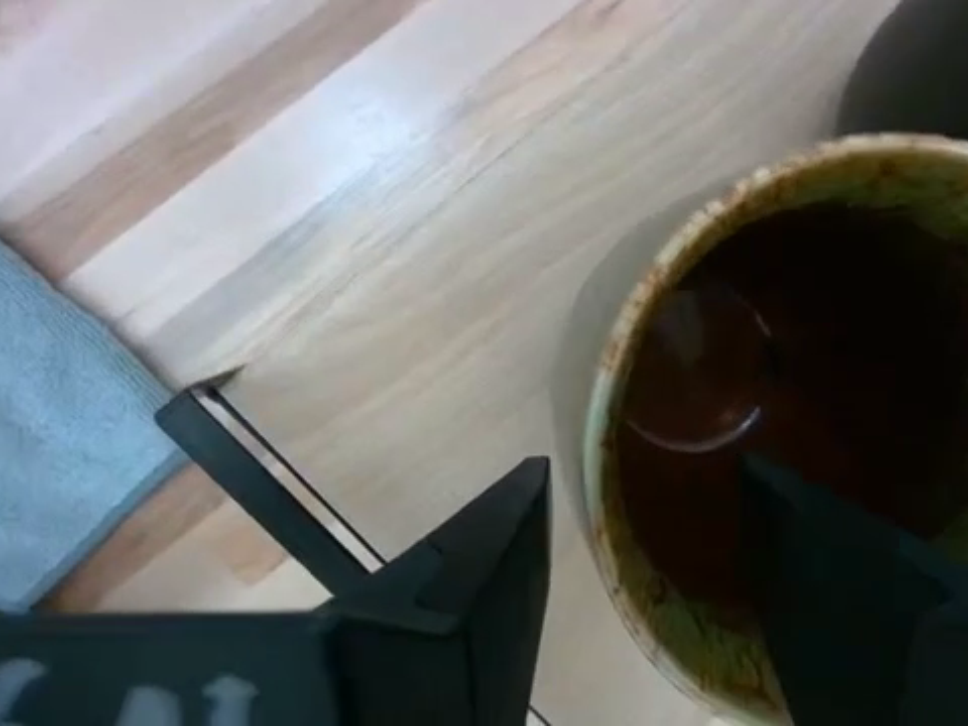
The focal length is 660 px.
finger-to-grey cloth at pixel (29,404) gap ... 33 centimetres
